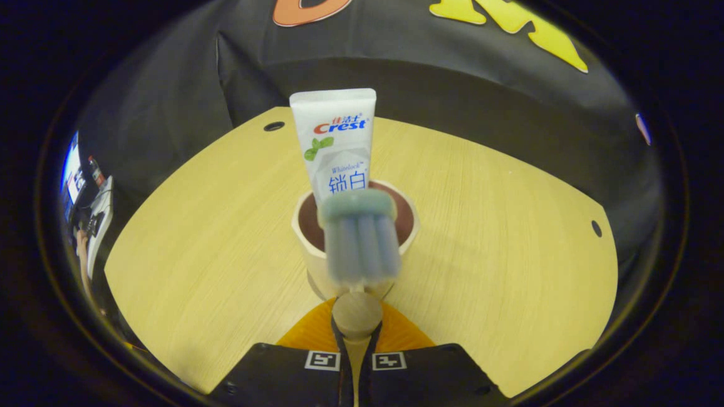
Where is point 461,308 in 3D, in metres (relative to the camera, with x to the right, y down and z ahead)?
(0.123, 0.144, 0.191)

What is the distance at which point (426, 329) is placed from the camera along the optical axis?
7.01 inches

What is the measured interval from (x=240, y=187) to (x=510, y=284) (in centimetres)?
49.5

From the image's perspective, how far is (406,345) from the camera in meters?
0.074

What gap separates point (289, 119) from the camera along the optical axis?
21.45 inches

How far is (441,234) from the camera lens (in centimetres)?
26.9

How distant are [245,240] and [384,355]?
273 mm

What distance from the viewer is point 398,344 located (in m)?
0.075

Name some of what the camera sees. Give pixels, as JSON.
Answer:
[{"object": "toothpaste", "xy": [336, 146]}, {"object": "cup", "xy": [308, 243]}]

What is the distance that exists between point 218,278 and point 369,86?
1.777 ft

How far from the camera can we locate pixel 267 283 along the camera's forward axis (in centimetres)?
21.7

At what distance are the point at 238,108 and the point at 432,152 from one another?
2.507 ft

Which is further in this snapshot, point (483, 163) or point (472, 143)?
point (472, 143)

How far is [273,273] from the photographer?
0.228 metres

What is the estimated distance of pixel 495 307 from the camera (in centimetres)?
18.4

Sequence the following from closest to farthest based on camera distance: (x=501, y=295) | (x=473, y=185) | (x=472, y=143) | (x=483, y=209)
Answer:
1. (x=501, y=295)
2. (x=483, y=209)
3. (x=473, y=185)
4. (x=472, y=143)

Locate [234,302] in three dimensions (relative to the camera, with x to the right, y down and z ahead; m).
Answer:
(-0.168, 0.145, 0.194)
